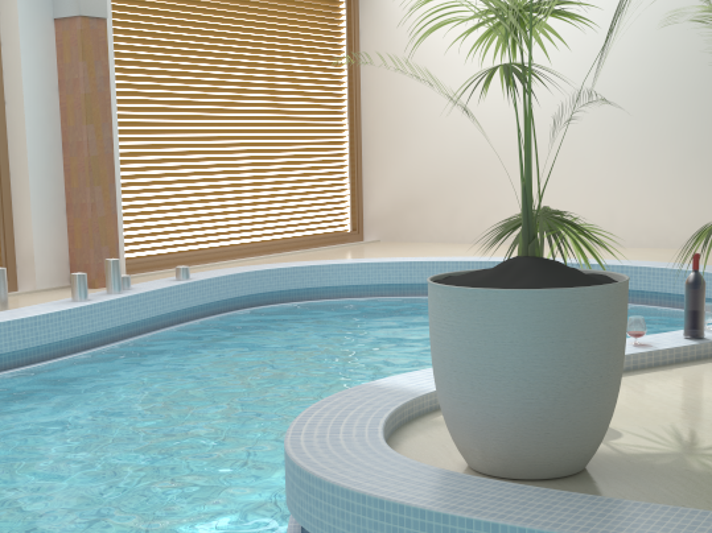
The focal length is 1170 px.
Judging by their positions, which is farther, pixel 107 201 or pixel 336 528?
pixel 107 201

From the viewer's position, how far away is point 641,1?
1205cm

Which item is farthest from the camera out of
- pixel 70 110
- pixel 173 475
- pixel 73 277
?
pixel 70 110

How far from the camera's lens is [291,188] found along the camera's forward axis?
13.2 meters

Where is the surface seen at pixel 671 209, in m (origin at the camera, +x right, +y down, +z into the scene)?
(3.20, -0.57, 12.06)

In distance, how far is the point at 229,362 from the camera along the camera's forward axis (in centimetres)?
755

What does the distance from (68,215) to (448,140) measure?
5080mm

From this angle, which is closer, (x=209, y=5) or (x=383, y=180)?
(x=209, y=5)

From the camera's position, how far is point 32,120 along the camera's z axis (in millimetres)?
9423

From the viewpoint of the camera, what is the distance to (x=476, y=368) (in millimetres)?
3694

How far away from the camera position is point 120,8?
35.8 ft

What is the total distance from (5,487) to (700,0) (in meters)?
9.17

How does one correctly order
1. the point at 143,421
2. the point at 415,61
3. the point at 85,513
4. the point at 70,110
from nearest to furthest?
the point at 85,513
the point at 143,421
the point at 70,110
the point at 415,61

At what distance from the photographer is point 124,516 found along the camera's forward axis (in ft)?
14.2

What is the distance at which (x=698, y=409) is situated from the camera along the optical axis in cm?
478

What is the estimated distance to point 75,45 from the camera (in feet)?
31.2

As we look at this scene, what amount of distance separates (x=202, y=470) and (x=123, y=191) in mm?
6412

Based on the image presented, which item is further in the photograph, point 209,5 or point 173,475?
point 209,5

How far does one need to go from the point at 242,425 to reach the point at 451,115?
8106 millimetres

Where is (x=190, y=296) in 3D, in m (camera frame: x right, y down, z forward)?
(-1.32, 0.24, 9.33)

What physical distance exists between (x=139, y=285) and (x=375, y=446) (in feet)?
17.9

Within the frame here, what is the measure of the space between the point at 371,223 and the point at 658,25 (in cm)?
396

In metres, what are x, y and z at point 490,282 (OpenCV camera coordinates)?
(0.44, 0.06, 3.85)
